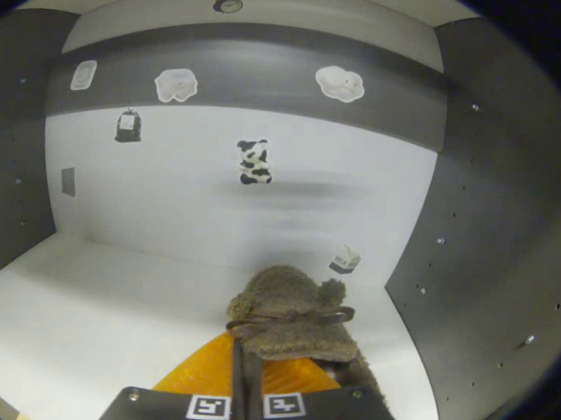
From where the picture was taken, the spot at pixel (317, 371) is about 8.6 cm away.
The z-distance from the camera to the spot at pixel (376, 338) is 19.6 cm.
In the comparison between the spot at pixel (169, 141) and the spot at pixel (206, 236), the closer to the camera is the spot at pixel (169, 141).
As for the spot at pixel (83, 324) and the spot at pixel (397, 137), the farther away is the spot at pixel (397, 137).
Measured point to point, the spot at pixel (169, 141) and the spot at pixel (206, 236) are 12.0 cm apart.
The estimated depth of the spot at pixel (429, 335) from the camera is 17.3 cm.
